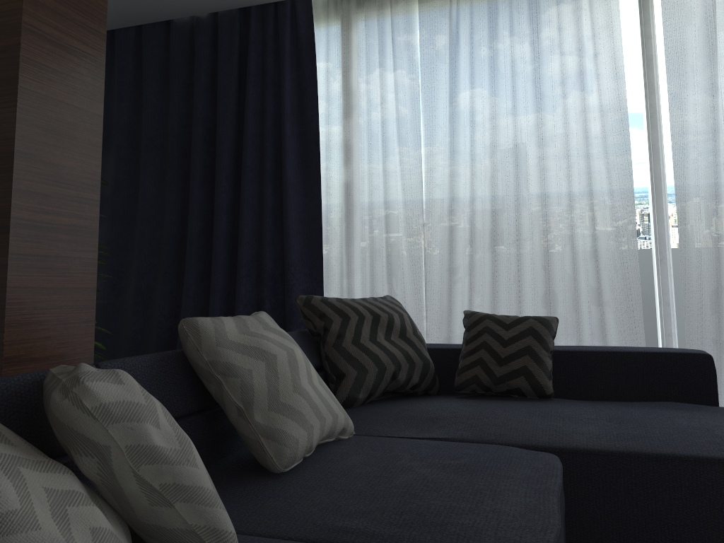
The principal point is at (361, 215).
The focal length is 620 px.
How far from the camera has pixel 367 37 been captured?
12.3 ft

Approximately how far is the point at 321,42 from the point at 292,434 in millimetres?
2866

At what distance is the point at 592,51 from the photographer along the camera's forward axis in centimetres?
335

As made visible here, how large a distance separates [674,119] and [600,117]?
13.7 inches

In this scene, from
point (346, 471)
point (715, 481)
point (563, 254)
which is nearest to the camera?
point (346, 471)

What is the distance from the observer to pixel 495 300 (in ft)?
11.0

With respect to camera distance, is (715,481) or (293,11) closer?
(715,481)

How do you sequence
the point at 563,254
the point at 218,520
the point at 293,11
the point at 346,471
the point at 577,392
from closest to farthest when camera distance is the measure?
1. the point at 218,520
2. the point at 346,471
3. the point at 577,392
4. the point at 563,254
5. the point at 293,11

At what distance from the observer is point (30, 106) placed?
2.40m

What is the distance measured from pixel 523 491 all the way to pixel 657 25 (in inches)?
114

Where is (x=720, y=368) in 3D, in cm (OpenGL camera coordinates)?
(169, -72, -294)

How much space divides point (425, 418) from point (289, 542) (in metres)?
1.06

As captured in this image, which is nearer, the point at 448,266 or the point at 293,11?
the point at 448,266

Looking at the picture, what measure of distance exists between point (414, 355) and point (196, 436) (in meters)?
1.19

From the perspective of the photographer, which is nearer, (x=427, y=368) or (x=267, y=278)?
(x=427, y=368)

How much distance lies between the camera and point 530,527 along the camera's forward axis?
1214 millimetres

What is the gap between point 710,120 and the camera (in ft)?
10.0

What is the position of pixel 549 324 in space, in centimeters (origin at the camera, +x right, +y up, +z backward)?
(79, -46, -263)

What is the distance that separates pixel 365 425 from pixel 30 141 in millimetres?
1645

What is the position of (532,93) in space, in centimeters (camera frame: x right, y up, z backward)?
(93, 67, -343)

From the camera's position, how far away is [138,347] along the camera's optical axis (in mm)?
3968

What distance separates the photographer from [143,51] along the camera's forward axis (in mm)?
4178

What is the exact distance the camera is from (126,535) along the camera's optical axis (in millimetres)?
920
